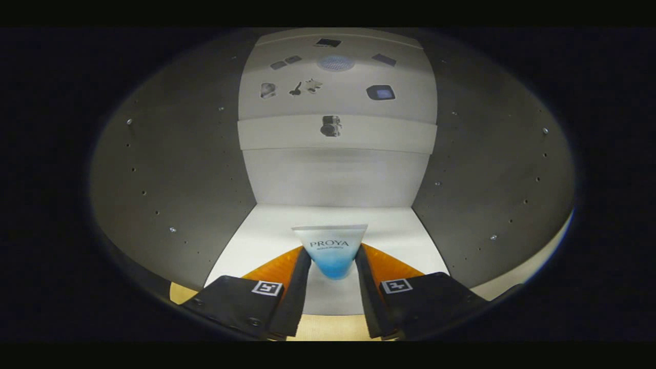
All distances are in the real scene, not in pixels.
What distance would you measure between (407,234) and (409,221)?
0.047m

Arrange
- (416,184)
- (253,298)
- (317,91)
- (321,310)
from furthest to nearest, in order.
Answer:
(416,184) > (317,91) > (321,310) > (253,298)

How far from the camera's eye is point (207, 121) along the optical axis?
0.177 m

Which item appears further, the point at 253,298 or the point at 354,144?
the point at 354,144

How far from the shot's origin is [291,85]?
0.765ft

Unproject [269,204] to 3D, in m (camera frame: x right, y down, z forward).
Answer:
(-0.149, 0.036, 0.378)

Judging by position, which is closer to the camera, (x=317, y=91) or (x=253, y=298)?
(x=253, y=298)

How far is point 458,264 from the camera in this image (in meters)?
0.169

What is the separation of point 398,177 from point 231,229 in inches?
13.89

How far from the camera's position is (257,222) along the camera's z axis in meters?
0.317

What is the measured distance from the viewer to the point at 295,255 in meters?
0.129

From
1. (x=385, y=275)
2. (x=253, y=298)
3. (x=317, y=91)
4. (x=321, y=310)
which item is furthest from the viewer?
(x=317, y=91)

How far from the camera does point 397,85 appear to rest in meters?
0.224

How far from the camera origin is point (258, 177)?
13.25 inches

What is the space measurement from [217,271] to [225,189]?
165mm

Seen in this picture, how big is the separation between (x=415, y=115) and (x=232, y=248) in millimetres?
432

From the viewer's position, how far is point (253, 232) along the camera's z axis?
0.289m

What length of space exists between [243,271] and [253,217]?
15.2 cm

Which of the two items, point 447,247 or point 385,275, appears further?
point 447,247

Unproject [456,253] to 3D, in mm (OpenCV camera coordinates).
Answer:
(187, 108, 183)

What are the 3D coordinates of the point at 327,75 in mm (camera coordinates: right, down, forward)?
(-8, -229, 222)

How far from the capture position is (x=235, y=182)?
285 mm

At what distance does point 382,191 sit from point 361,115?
0.186 metres
